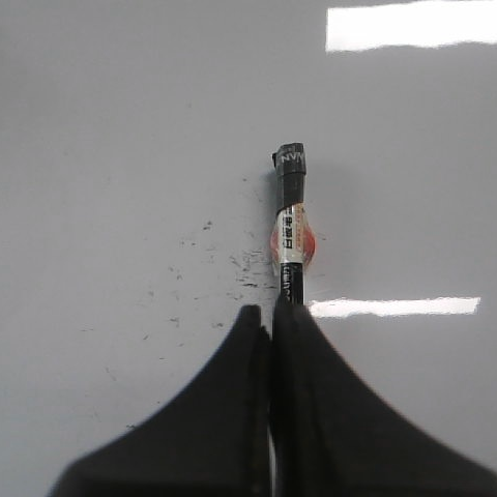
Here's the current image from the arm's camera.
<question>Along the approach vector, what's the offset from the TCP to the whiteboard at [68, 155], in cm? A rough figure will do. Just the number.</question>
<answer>26</answer>
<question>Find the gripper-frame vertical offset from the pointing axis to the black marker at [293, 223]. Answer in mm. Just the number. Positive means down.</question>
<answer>40</answer>
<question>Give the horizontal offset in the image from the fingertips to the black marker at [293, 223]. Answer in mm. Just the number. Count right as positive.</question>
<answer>14</answer>
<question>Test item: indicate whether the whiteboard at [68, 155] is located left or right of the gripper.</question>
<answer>left</answer>
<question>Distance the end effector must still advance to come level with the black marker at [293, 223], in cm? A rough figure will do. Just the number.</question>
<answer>21</answer>
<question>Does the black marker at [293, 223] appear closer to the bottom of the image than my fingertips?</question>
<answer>no</answer>
